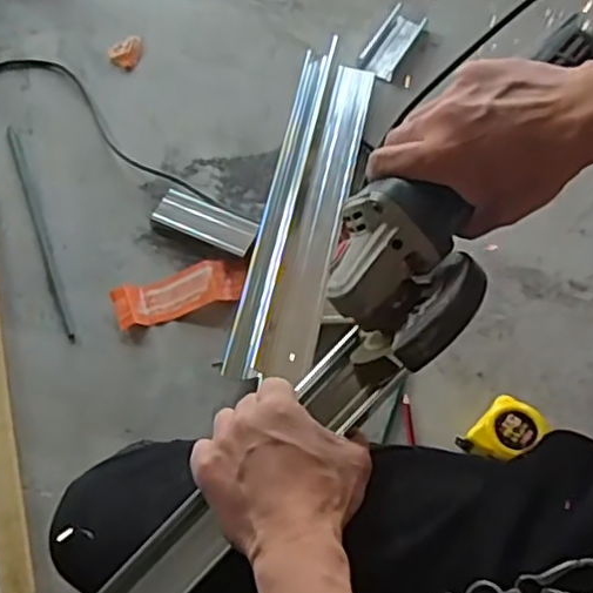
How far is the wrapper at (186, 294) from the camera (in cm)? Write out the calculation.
Edges: (114, 313), (246, 273)
Physical size: about 15.7 cm
Size in pixels = sqrt((246 - 114)^2 + (313 - 273)^2) = 138 px
Focal length: about 730 px
Distance from the camera = focal length * physical size / size in pixels = 730 * 15.7 / 138 = 83.1 cm
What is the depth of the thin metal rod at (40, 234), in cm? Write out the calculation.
Edges: (11, 127), (73, 343)
Physical size: about 26.8 cm
Size in pixels = sqrt((73 - 11)^2 + (343 - 127)^2) = 225 px
Distance from the camera = focal length * physical size / size in pixels = 730 * 26.8 / 225 = 87.0 cm
